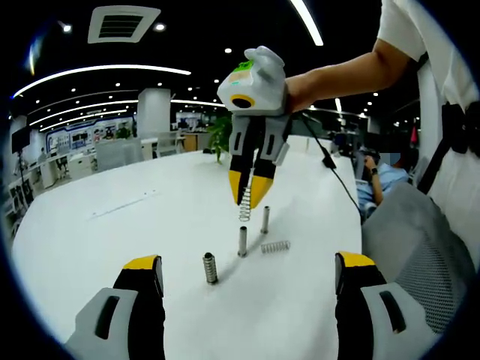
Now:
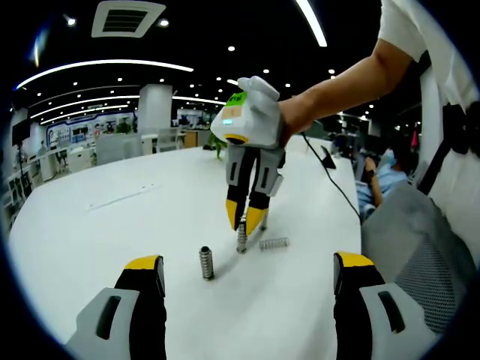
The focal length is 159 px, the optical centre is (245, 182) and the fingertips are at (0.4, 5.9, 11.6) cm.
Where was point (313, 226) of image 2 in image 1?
[314, 228]
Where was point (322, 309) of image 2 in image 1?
[323, 311]
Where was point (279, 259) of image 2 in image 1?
[281, 262]
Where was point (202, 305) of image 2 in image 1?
[206, 309]
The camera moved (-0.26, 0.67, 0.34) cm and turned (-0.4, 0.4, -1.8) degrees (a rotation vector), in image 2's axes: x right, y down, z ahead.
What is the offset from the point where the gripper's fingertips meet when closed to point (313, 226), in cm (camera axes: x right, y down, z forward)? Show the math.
Match in image 1: (314, 228)
Lens distortion: small
Without the rotation = (314, 228) rotated by (0.4, -0.4, 1.8) degrees = (311, 229)
Parallax in y = 229 - 226 = 3 px, too small to triangulate
Estimated depth ~ 33.1 cm
Right of the camera ~ 15.6 cm
Down from the camera ~ 10.1 cm
From the fingertips = (right, down, depth) - fingertips = (15.6, 10.1, 33.1) - (0.4, 5.9, 11.6) = (15.2, 4.2, 21.5) cm
Between the fingers? no
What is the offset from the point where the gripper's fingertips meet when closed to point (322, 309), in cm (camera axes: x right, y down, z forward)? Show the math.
Match in image 1: (323, 311)
Lens distortion: too large to triangulate
Estimated depth ~ 14.2 cm
Right of the camera ~ 10.1 cm
Down from the camera ~ 16.8 cm
From the fingertips = (right, down, depth) - fingertips = (10.1, 16.8, 14.2) - (0.4, 5.9, 11.6) = (9.7, 10.9, 2.6) cm
Between the fingers? no
